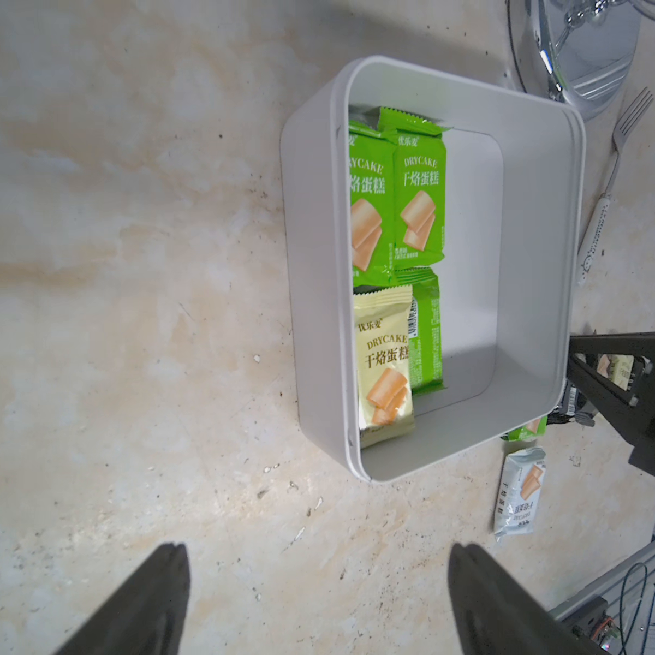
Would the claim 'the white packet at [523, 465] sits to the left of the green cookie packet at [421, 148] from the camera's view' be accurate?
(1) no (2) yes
1
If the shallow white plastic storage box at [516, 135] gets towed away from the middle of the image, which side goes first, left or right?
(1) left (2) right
2
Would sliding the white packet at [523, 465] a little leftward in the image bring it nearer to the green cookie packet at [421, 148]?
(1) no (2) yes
2
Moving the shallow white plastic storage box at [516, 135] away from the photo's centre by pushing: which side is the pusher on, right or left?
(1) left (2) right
1
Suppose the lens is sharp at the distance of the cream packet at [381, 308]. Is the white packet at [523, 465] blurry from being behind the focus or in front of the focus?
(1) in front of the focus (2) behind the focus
2
